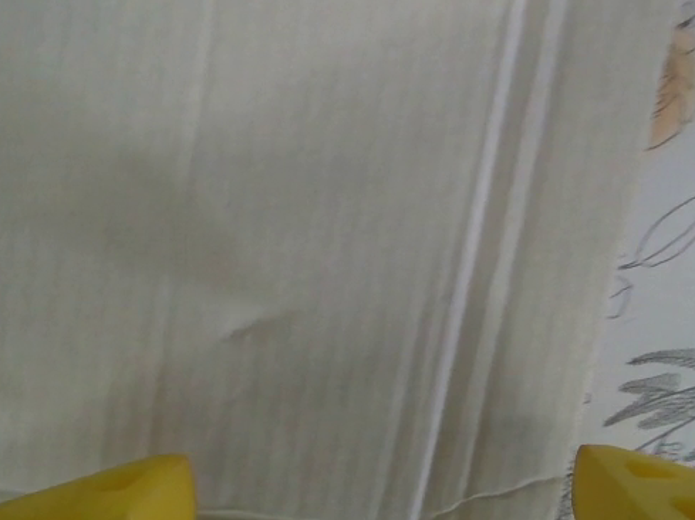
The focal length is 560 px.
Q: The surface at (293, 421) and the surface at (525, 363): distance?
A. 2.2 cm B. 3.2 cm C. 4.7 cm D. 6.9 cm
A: C
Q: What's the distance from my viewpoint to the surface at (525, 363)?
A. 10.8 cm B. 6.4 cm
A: A
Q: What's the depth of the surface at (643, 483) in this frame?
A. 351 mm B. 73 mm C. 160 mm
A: B
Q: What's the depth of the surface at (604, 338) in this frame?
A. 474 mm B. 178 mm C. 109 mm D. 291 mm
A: C
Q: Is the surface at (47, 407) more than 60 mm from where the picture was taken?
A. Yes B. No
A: A
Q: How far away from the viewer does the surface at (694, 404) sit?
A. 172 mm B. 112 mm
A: B
